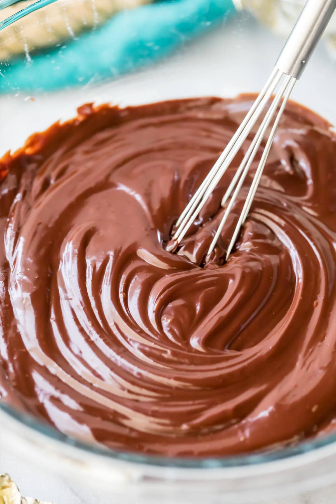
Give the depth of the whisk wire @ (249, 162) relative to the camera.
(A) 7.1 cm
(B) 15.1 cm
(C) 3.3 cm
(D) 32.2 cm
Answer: (D) 32.2 cm
